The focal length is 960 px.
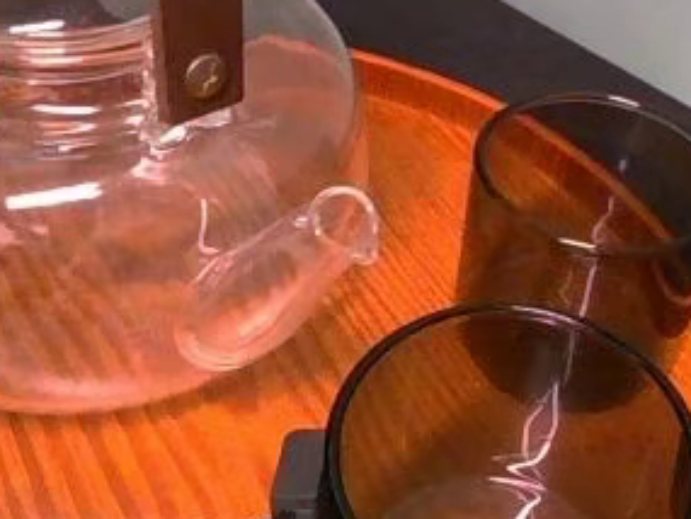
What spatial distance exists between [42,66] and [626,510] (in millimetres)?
151

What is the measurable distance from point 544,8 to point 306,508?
330mm

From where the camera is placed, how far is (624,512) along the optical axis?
0.618 ft

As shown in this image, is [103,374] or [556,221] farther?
[556,221]

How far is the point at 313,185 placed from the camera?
0.233 metres

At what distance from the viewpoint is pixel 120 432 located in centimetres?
25.0

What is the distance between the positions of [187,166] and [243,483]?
0.079 metres

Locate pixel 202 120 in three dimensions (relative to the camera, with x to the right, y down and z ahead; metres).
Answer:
(-0.031, -0.031, 0.213)

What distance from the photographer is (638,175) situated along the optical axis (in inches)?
10.23

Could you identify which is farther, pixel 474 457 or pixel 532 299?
pixel 532 299

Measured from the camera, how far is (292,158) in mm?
227

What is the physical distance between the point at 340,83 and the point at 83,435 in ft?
0.357

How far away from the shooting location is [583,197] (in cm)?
26.9

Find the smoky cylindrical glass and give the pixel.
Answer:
(517, 464)

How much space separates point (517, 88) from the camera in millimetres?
387

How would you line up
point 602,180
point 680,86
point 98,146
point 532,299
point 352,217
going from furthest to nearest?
point 680,86 → point 602,180 → point 532,299 → point 98,146 → point 352,217

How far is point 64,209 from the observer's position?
0.212 m

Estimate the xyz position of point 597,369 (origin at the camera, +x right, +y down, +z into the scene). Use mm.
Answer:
(50, 22, 186)
